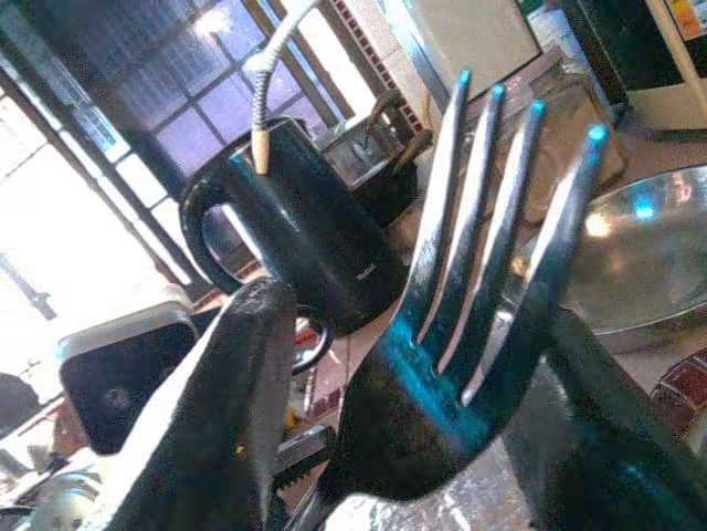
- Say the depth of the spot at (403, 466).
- ~7.1 centimetres
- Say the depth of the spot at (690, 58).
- ~33.7 centimetres
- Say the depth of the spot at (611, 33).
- ~40.8 centimetres
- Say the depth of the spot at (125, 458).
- ~5.9 centimetres
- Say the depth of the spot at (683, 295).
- ~25.8 centimetres
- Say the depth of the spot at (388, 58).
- ~85.8 centimetres
